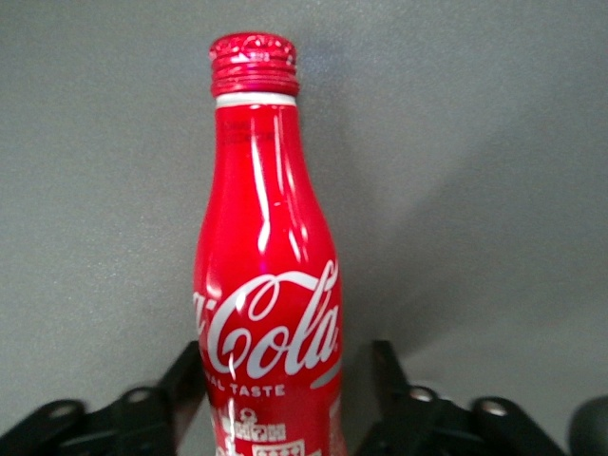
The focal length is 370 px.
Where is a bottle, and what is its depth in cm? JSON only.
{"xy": [269, 292], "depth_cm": 10.5}
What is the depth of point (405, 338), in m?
0.16
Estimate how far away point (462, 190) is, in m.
0.15
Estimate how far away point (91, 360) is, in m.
0.17
